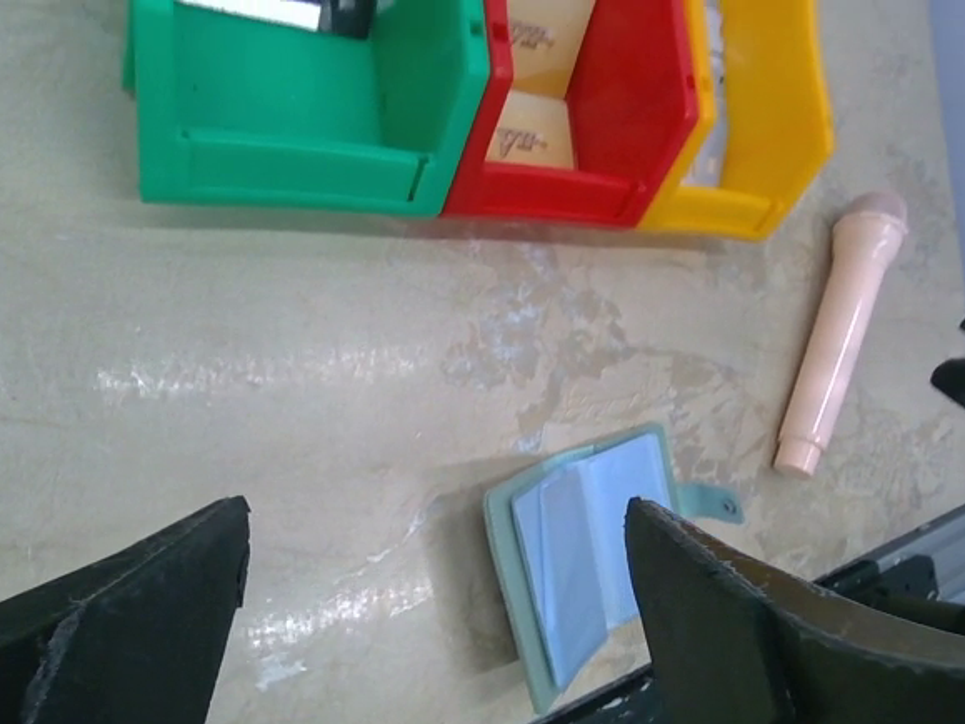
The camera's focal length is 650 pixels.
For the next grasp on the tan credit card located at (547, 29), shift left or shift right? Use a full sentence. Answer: In this image, the tan credit card located at (547, 29) sits on the gripper's right.
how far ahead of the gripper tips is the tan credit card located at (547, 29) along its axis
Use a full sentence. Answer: Along the tool axis, the tan credit card located at (547, 29) sits beyond the tool tip by 28.8 cm.
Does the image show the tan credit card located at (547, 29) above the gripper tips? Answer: Yes.
